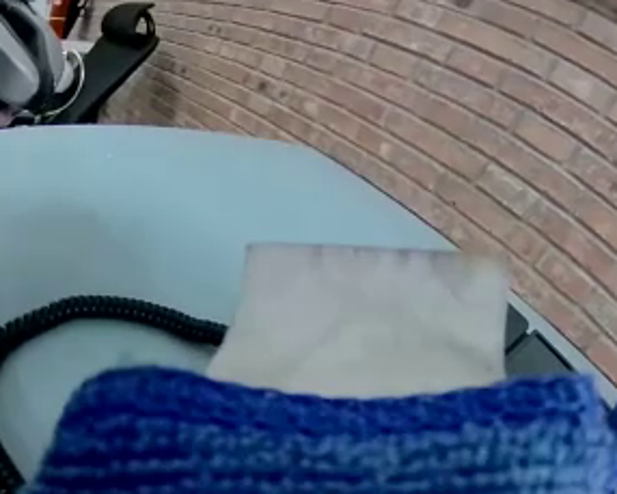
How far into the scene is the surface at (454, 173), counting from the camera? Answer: 63.3 centimeters
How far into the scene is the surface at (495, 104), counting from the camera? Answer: 57.1 centimeters
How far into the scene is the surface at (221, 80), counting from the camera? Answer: 112.3 centimeters
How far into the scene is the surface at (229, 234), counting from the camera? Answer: 33.0 centimeters
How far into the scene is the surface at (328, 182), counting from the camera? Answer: 63.4 centimeters
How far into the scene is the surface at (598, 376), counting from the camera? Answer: 41.2 centimeters
